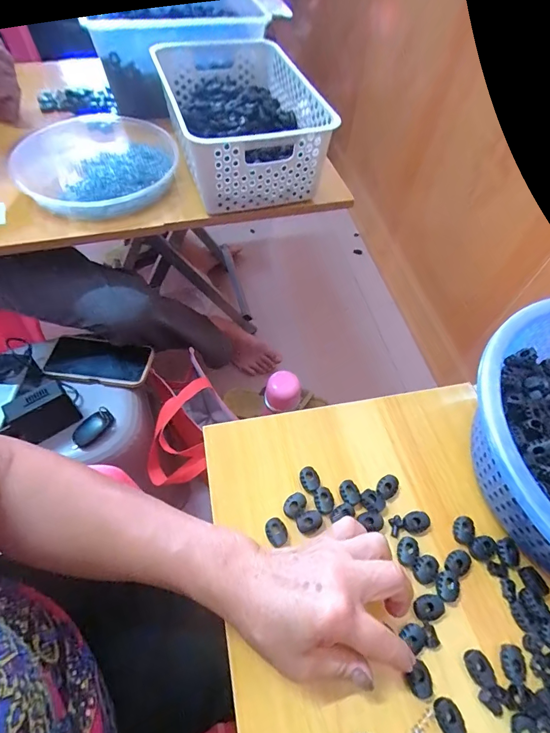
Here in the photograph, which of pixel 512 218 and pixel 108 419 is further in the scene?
pixel 512 218

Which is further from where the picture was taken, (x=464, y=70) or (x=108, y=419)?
(x=464, y=70)

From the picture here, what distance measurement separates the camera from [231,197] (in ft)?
1.710

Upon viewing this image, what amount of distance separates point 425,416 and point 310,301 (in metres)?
1.246

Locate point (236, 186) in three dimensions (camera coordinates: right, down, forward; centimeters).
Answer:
(-5.2, -24.0, 50.7)

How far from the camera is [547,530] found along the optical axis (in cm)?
24.6

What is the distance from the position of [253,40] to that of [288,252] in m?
0.828

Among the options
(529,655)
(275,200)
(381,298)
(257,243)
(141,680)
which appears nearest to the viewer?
(529,655)

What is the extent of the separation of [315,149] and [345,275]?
1.018 meters

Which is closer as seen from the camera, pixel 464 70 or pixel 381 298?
pixel 464 70

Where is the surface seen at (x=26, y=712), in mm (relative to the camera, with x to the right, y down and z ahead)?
(-120, 168, 184)

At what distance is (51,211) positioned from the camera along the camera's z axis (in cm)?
52.9

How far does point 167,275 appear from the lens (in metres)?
0.866

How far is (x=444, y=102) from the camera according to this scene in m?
0.828

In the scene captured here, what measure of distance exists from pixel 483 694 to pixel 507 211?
2.419 ft

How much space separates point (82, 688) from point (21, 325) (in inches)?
22.15

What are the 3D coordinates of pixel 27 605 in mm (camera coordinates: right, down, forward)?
(-196, 189, 301)

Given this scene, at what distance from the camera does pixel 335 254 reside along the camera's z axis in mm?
1422

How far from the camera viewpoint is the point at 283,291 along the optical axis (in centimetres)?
157.7

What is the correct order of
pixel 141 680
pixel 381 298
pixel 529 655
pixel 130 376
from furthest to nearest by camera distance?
pixel 381 298, pixel 130 376, pixel 141 680, pixel 529 655

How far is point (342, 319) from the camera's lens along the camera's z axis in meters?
1.634

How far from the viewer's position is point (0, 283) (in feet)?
1.869

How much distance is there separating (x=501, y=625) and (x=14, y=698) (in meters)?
0.326
